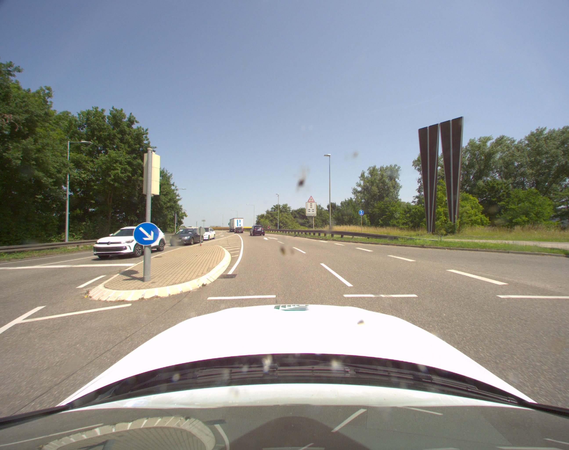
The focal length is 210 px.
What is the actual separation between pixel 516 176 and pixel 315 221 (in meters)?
59.0

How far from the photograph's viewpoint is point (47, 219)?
54.8 ft

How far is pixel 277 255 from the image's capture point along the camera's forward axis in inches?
409

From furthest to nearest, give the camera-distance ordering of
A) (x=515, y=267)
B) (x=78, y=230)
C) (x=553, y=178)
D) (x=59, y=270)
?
(x=553, y=178), (x=78, y=230), (x=59, y=270), (x=515, y=267)

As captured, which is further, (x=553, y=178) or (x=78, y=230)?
(x=553, y=178)

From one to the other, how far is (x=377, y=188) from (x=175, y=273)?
73828 millimetres

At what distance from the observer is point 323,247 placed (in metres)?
12.8

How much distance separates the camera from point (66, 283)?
5981mm

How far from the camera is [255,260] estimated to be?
30.0 ft

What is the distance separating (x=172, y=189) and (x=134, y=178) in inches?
255

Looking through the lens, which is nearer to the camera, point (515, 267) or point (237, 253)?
point (515, 267)

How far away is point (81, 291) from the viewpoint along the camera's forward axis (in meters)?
5.22

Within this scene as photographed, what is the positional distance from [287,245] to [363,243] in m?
5.05

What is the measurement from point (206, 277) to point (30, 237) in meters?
19.3

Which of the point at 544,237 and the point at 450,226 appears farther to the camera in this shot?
the point at 450,226

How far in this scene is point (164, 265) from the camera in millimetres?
7667

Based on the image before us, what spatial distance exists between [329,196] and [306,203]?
409 cm

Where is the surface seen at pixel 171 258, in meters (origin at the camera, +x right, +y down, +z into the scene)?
(-5.12, 1.52, 9.31)

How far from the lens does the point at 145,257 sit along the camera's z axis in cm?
1118

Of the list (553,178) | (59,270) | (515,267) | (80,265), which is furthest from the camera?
(553,178)

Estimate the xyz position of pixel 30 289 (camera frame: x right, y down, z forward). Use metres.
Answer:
(-6.52, 1.65, 5.38)

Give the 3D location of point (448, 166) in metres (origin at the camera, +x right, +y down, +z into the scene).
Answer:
(16.47, -5.80, 21.97)

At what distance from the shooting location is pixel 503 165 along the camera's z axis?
57829 mm
